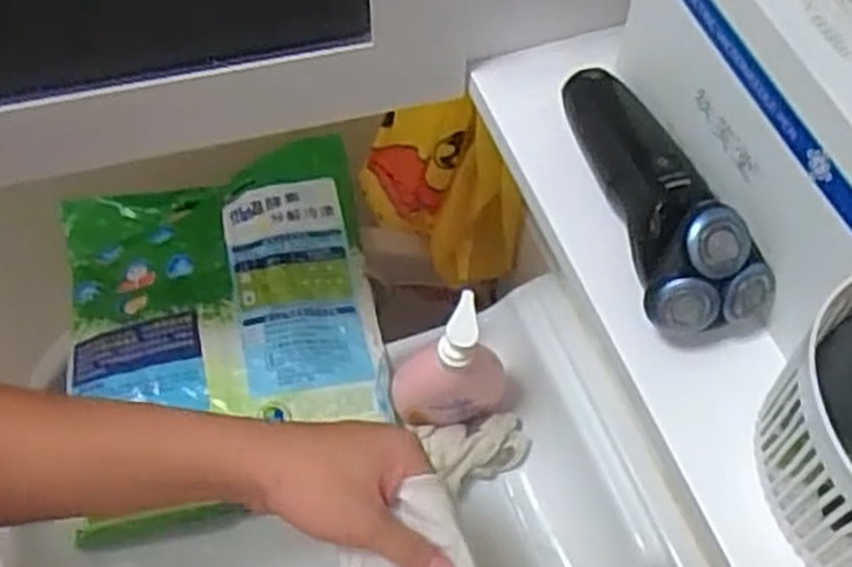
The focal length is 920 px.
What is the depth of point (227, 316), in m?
0.746
